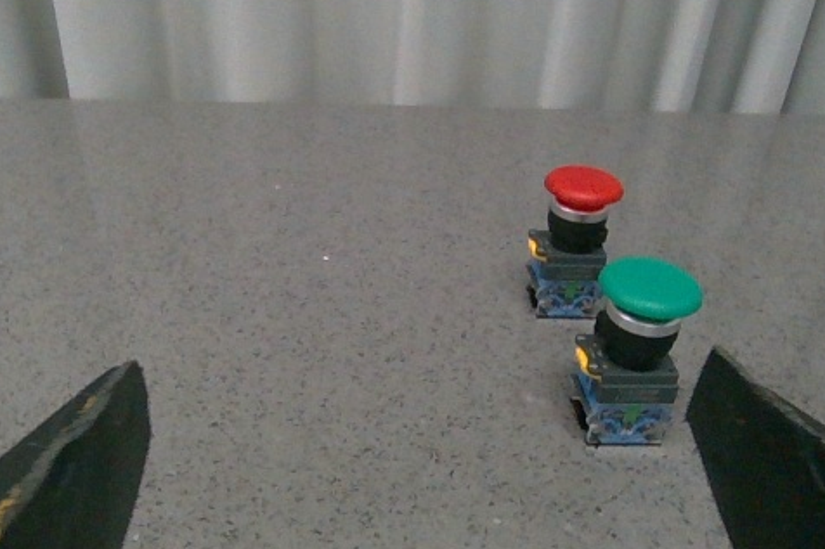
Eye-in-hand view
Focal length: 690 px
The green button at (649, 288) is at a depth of 26.1 cm.
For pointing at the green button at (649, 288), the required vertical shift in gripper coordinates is down.
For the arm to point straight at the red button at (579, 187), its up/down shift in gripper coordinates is 8.2 cm down.
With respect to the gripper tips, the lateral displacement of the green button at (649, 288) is 10.5 cm to the right.
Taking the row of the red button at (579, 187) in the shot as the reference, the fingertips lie below it.
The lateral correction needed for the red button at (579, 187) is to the right.
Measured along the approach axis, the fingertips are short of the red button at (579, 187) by 22.3 cm.
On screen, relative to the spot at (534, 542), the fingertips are higher.
